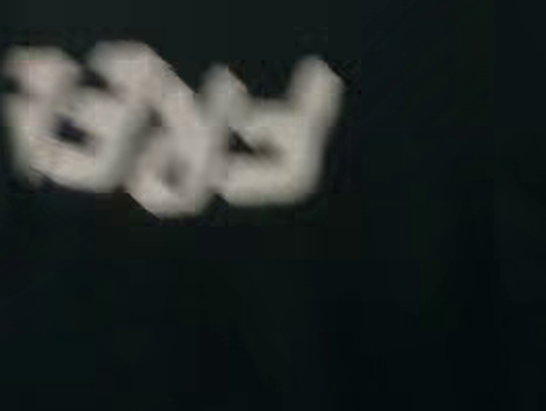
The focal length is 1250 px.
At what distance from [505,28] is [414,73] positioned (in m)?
0.03

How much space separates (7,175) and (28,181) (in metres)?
0.01

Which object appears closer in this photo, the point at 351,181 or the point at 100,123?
the point at 351,181

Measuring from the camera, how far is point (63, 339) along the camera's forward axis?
16.42 inches

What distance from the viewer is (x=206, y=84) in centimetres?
44.3

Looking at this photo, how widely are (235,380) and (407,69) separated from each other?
111mm

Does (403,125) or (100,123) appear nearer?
(403,125)

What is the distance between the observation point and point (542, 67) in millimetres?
364

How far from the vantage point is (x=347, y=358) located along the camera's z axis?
1.149ft

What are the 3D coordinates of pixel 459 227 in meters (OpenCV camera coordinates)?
(0.053, 0.006, 0.351)

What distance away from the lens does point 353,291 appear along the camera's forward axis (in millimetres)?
360

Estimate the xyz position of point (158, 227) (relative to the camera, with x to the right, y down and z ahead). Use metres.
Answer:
(-0.038, 0.007, 0.419)

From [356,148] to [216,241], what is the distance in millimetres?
54

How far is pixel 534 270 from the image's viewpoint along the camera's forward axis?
0.33 m

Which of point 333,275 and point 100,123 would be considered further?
point 100,123

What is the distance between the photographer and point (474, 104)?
0.37 m

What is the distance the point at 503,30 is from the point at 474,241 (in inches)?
2.90

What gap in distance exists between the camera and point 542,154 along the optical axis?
34.8 centimetres

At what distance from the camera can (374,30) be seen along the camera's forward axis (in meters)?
0.41

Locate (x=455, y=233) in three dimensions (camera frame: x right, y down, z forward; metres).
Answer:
(0.051, 0.008, 0.351)

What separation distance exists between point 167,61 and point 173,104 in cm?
2.3
